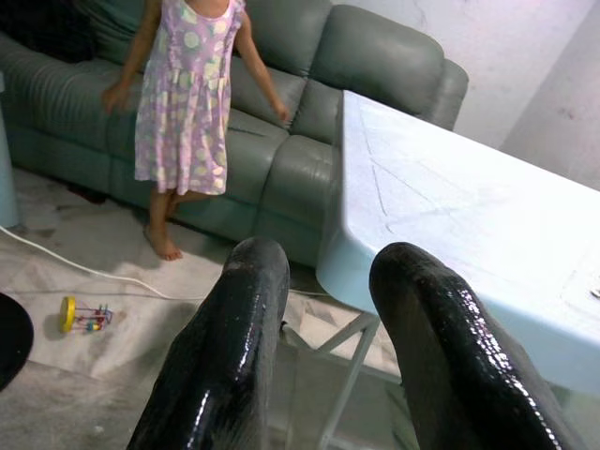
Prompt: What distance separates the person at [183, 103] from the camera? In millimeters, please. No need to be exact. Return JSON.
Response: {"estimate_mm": 997}

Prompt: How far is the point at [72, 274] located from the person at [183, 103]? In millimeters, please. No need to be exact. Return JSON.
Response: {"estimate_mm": 548}

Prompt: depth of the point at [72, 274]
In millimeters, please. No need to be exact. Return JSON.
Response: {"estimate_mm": 1023}

